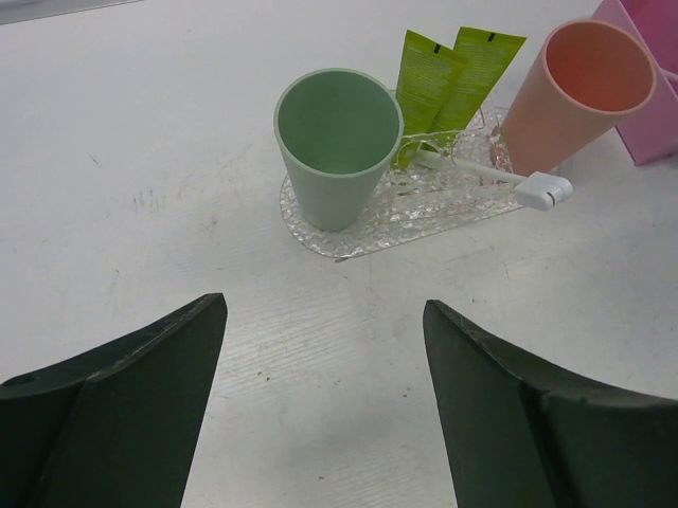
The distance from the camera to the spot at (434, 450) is 346 millimeters.
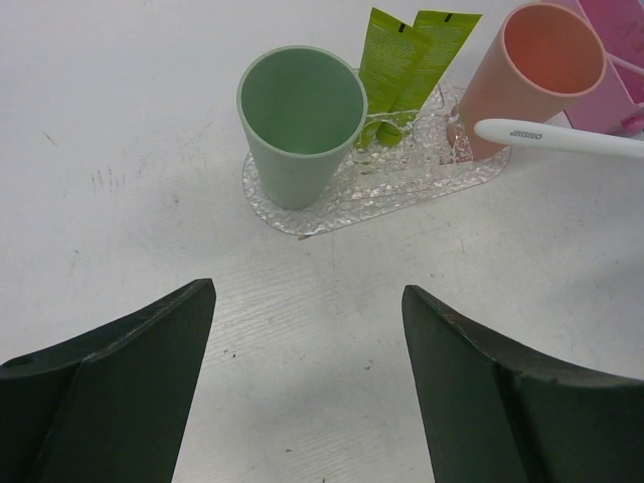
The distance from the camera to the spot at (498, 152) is 423 millimeters.
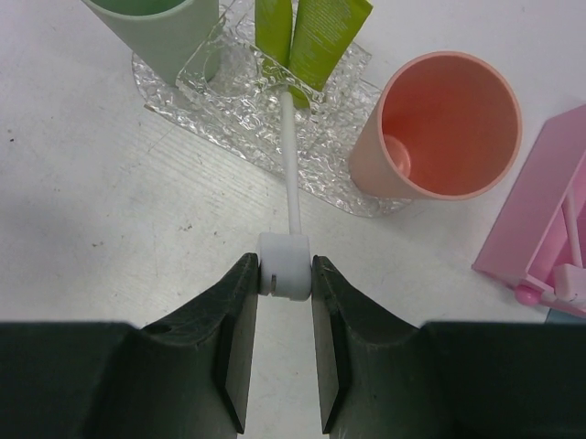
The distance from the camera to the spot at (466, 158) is 250 millimeters.
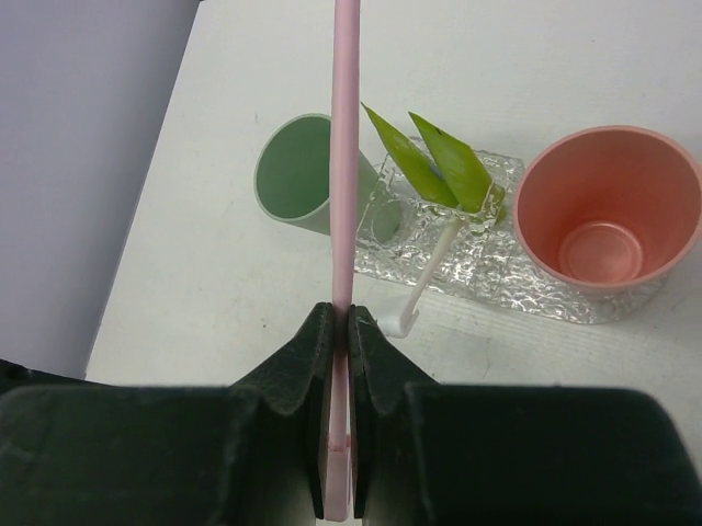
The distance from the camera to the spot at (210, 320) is 523 millimeters.
